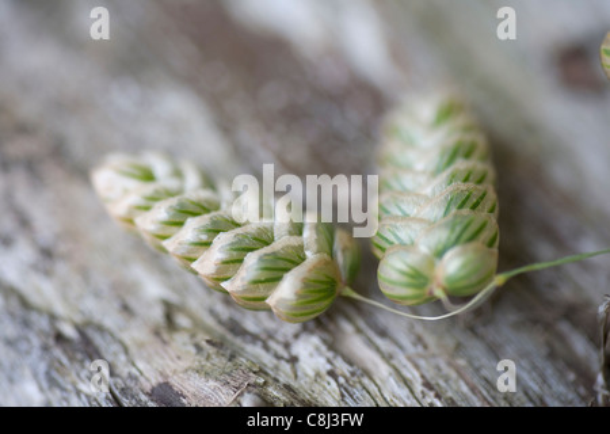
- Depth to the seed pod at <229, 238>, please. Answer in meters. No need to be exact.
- The seed pod at <229, 238> sits about 0.05 m away.
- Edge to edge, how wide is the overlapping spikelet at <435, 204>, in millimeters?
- roughly 7 mm
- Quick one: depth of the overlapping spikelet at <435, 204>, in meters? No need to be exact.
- Roughly 0.05 m from the viewpoint.
